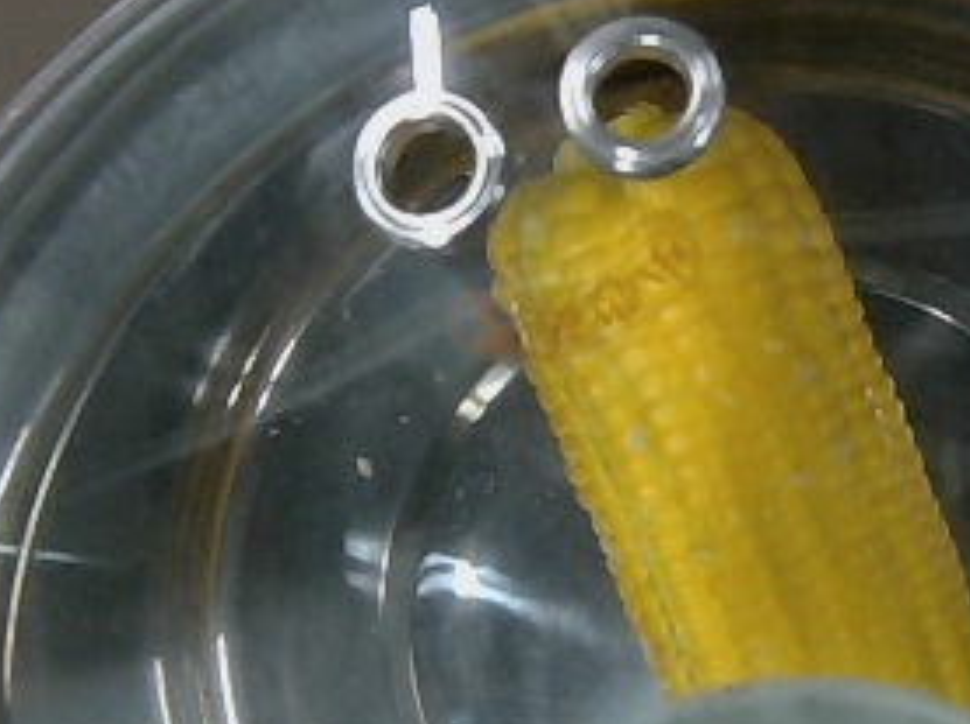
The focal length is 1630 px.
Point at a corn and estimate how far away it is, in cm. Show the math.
Location: (695, 341)
Opposite edges: (590, 511), (893, 391)
Size in the image = sqrt((893 - 590)**2 + (511 - 391)**2) = 326 px
Actual size ~ 4.7 cm
Distance from the camera = focal length * actual size / size in the image = 1630 * 4.7 / 326 = 23.5 cm
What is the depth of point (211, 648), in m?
0.261
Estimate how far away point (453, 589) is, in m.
0.288
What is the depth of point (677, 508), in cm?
22.7
